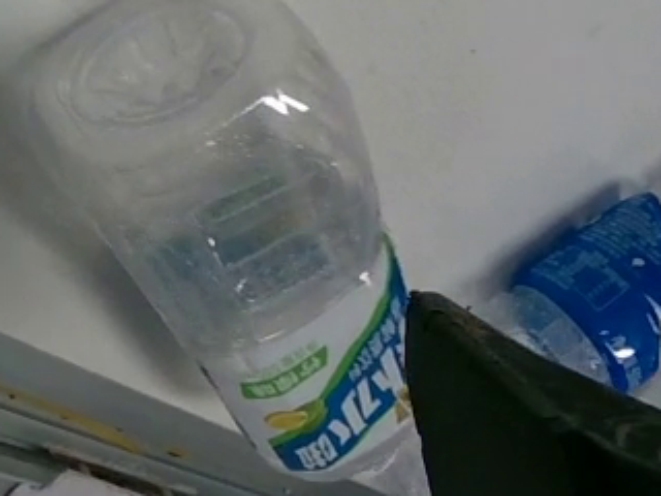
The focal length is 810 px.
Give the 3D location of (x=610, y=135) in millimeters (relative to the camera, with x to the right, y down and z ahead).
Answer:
(114, -47, 352)

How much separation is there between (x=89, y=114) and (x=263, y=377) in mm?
78

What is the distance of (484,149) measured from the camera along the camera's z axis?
1.015 ft

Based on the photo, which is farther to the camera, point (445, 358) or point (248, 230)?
point (248, 230)

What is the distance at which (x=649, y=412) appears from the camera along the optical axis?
0.308ft

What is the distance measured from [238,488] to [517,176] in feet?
0.574

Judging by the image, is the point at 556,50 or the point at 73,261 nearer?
the point at 73,261

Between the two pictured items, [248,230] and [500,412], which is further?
[248,230]

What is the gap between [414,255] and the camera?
32.4 centimetres

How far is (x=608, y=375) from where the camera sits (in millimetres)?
339

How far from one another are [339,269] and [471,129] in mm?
119

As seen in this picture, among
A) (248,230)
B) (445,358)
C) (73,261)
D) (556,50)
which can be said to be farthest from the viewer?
(556,50)

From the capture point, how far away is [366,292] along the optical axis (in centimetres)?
20.9

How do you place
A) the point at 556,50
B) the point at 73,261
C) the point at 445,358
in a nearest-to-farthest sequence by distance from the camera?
the point at 445,358, the point at 73,261, the point at 556,50

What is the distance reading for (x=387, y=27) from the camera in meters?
0.246

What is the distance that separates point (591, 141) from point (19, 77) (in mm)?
241

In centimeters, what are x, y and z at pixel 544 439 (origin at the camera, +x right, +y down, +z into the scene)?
(2.3, 2.0, 9.2)

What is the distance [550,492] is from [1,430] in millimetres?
209

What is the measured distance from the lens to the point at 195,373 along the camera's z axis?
0.952 feet

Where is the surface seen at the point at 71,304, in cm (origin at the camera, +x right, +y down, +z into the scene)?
(-7.8, 1.7, 23.8)

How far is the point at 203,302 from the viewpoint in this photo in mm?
192

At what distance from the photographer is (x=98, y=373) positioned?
262 millimetres

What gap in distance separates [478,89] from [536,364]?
0.191 m
